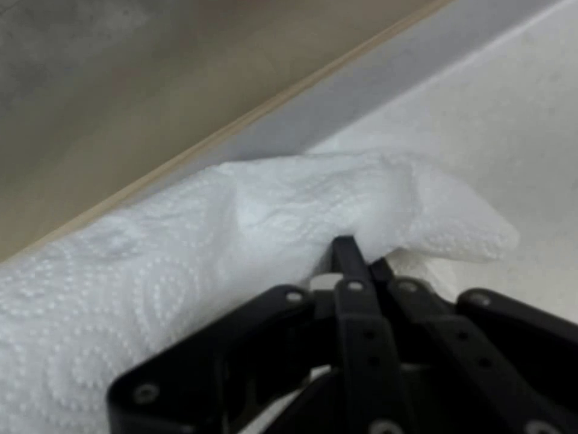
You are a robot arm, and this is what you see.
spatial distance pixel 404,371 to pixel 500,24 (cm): 12.0
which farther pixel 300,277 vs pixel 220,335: pixel 300,277
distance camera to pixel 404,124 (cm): 15.3
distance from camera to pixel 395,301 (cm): 12.2
